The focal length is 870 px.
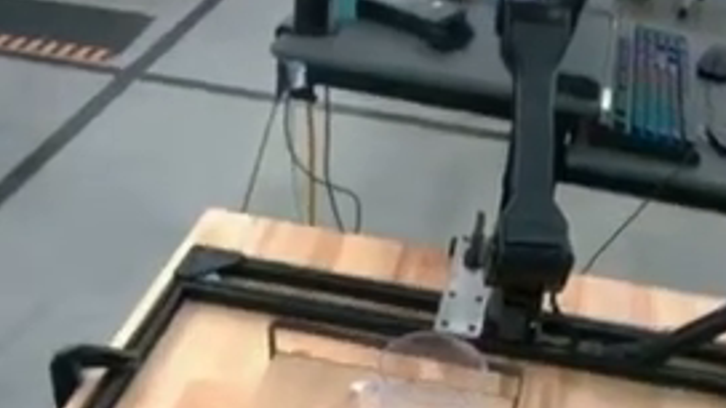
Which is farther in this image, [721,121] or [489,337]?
[721,121]

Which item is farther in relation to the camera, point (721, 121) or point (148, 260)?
point (148, 260)

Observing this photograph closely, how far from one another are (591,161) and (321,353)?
50.1cm

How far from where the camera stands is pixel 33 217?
2643mm

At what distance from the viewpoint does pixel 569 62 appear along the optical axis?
4.462 feet

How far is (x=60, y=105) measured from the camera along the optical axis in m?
3.254

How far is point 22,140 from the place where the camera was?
3.030m

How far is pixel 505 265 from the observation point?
841 millimetres

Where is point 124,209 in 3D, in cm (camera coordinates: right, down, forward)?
(-70.4, 2.5, 270.8)

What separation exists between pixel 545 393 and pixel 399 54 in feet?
1.785

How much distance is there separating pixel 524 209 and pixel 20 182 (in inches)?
90.02

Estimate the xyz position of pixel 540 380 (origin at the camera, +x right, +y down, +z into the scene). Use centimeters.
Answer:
(19.6, 19.3, 92.3)

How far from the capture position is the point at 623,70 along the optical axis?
53.59 inches

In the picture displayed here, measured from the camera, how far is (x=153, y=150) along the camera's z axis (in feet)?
9.928

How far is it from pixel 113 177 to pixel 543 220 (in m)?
2.226

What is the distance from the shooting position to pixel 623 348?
0.934 metres

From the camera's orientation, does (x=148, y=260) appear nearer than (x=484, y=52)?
No

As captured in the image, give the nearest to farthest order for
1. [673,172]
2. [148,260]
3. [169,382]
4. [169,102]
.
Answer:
[169,382], [673,172], [148,260], [169,102]

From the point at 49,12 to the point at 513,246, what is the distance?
11.778 feet

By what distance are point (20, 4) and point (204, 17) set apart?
78.0cm

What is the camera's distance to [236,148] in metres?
3.060

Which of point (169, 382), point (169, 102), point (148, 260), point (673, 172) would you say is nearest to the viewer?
point (169, 382)

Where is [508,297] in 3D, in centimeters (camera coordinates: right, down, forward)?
(15.2, 9.7, 88.0)
